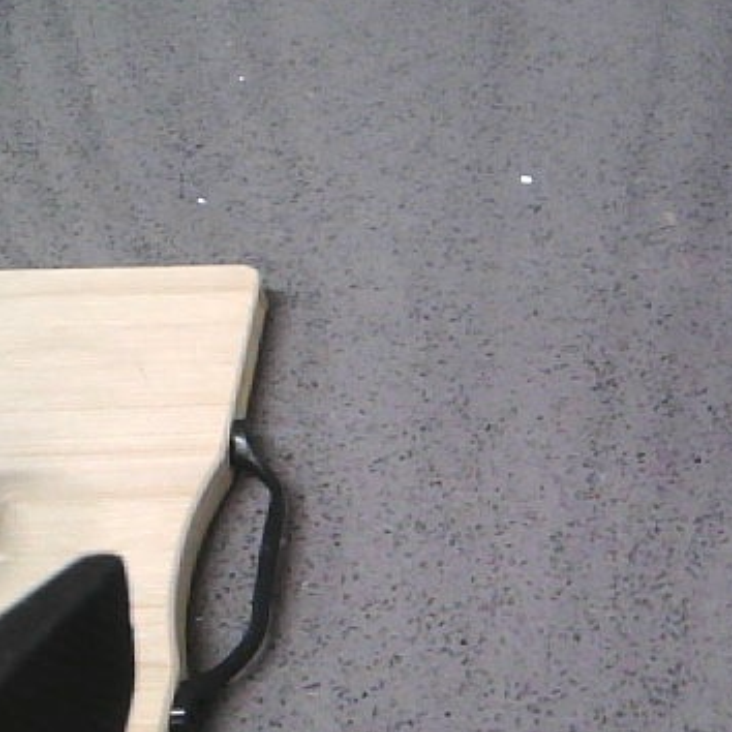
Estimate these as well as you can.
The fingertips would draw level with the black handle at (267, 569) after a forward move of 0.175 meters.
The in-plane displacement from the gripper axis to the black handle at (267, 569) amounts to 0.071 meters left and 0.106 meters down.
